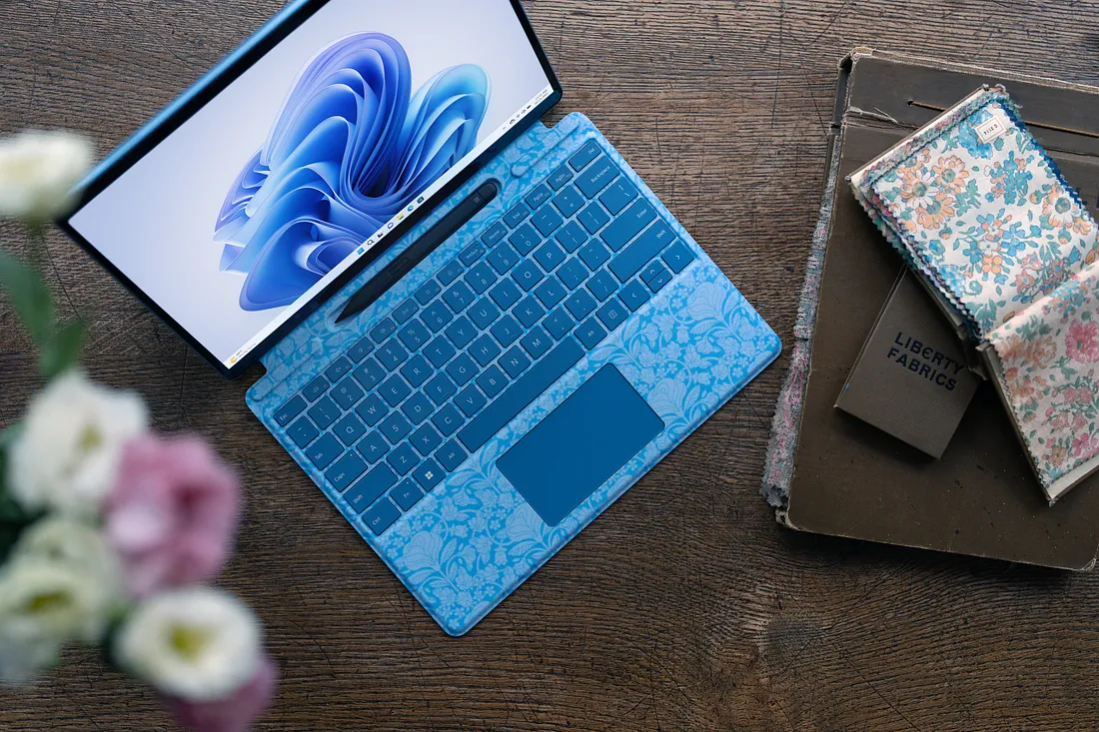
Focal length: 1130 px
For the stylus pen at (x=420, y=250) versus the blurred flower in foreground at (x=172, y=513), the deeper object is the stylus pen.
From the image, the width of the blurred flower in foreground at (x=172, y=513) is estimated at 6 centimeters.
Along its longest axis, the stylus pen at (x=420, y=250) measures 14 centimeters.
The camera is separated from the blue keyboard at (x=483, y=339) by 76 centimeters.
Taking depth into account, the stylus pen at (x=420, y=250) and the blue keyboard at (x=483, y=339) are 7 centimeters apart.
